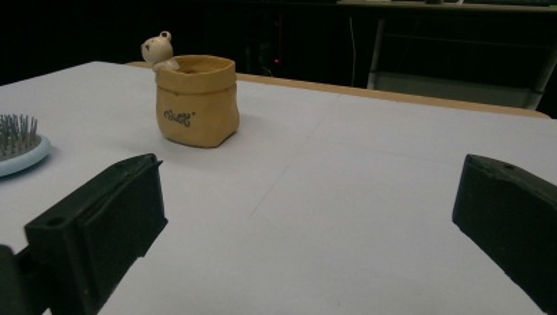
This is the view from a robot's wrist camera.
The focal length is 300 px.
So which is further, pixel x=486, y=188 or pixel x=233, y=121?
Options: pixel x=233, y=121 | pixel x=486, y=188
pixel x=233, y=121
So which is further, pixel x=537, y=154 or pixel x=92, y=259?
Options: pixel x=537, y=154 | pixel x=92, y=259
pixel x=537, y=154
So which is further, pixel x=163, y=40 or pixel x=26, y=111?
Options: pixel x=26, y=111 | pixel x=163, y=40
pixel x=26, y=111
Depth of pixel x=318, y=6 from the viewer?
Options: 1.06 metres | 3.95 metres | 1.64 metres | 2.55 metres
1.06 metres
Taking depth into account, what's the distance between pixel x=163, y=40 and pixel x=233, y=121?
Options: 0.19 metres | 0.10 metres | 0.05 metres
0.10 metres
